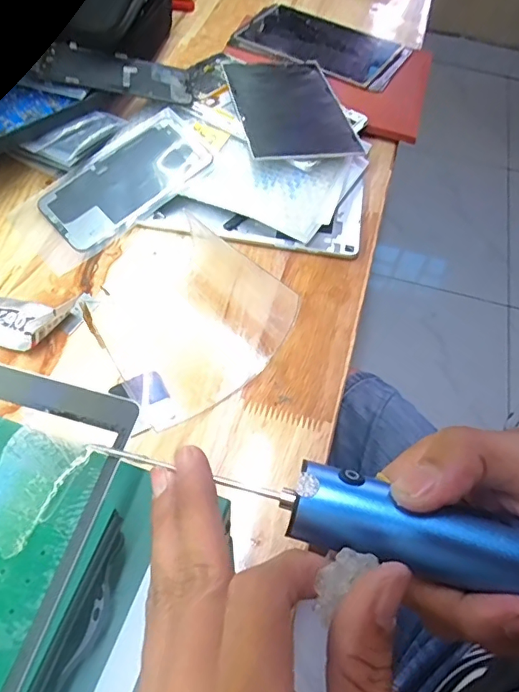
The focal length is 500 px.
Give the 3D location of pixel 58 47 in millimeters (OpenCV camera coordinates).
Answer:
(-195, -290, 485)

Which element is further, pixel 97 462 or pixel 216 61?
pixel 216 61

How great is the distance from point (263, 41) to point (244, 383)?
1.498 feet

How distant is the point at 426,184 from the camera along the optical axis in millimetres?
1402

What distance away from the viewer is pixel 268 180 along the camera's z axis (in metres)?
0.467

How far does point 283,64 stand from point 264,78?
3.8 centimetres

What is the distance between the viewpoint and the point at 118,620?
212mm

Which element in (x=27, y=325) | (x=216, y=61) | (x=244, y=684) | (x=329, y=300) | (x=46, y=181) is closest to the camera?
(x=244, y=684)

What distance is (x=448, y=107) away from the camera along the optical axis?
144.1cm

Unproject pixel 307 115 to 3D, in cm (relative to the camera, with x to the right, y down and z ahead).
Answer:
(5.0, -24.2, 52.3)

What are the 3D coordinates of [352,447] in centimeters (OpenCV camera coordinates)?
(10.7, 11.8, 58.0)

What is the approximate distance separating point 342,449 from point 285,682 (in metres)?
0.465

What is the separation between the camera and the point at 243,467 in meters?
0.348

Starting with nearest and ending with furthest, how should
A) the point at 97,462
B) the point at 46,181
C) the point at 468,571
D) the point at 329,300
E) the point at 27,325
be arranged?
the point at 468,571
the point at 97,462
the point at 27,325
the point at 329,300
the point at 46,181

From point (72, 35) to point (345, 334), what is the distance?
0.400 m

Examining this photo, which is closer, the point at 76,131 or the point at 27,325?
the point at 27,325

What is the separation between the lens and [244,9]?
65.1 centimetres

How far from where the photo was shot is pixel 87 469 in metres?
0.202

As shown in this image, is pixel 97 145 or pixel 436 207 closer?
pixel 97 145

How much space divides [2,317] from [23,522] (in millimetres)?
240

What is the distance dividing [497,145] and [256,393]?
1.473 m

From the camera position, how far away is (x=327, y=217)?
1.481ft

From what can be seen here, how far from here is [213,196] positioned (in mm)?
458
